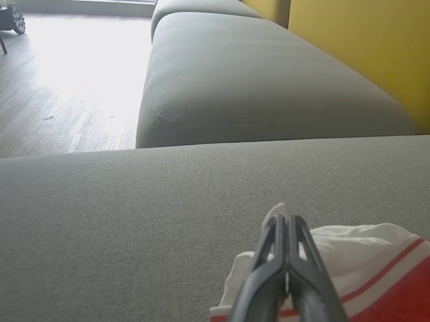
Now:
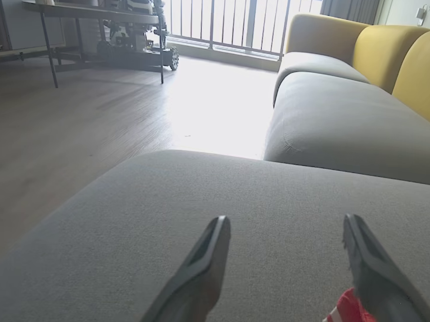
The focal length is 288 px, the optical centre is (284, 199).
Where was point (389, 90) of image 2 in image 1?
[284, 24]
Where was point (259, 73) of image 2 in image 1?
[135, 22]
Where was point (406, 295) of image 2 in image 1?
on the gripper
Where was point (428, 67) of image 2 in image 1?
out of view
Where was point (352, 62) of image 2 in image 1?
out of view
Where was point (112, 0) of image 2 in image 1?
out of view
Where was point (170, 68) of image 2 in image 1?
[15, 32]
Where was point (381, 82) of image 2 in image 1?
[274, 15]
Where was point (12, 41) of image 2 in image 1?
out of view
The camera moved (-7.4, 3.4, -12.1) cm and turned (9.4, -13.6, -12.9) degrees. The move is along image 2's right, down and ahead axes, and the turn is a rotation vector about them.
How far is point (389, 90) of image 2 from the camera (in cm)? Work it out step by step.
In image 1: (284, 24)
Lens distortion: small
Corrected for the turn = (284, 24) rotated by (-9.4, 13.6, 12.9) degrees = (383, 89)
Disparity in x = 383 - 389 = -6 px, too small to triangulate
Estimated depth: about 166.3 cm
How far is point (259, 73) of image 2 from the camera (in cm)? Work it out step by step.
In image 1: (135, 22)
Lens distortion: too large to triangulate
Estimated depth: about 322.4 cm
